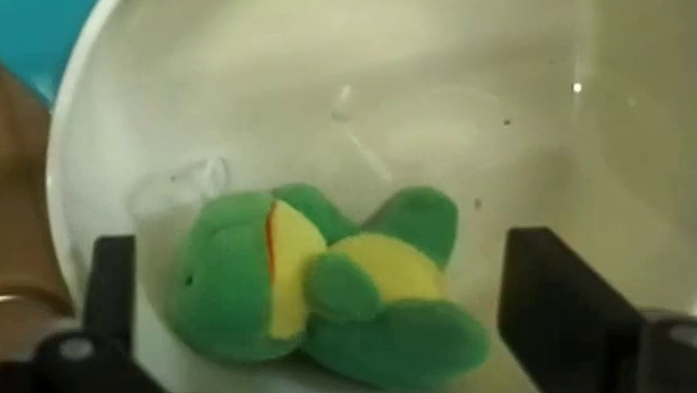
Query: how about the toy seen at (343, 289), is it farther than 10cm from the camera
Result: Yes
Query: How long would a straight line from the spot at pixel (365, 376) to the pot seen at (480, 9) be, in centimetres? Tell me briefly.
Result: Going straight from the spot at pixel (365, 376) to the pot seen at (480, 9) covers 7.9cm.
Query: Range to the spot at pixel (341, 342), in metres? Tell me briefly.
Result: The distance from the camera to the spot at pixel (341, 342) is 0.174m.
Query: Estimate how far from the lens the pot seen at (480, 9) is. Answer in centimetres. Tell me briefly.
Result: The pot seen at (480, 9) is at a depth of 19.6cm.
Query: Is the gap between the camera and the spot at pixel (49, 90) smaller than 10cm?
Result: No
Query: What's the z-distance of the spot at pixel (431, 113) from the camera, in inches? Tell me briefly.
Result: The estimated depth of the spot at pixel (431, 113) from the camera is 8.2in.
